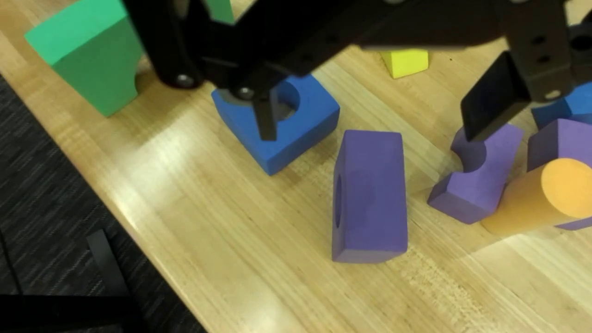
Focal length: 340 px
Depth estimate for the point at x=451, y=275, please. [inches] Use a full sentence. The estimated depth of the point at x=451, y=275 from the camera is 9.1 inches.
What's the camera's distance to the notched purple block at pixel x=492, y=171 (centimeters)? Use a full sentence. The camera is separated from the notched purple block at pixel x=492, y=171 by 22.0 centimeters.
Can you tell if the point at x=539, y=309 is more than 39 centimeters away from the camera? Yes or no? no
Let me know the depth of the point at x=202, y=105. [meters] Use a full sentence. The point at x=202, y=105 sits 0.268 meters from the camera.
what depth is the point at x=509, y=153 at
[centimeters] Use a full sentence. The camera sees the point at x=509, y=153 at a depth of 22.4 centimeters.
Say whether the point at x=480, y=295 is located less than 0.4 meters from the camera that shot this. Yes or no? yes
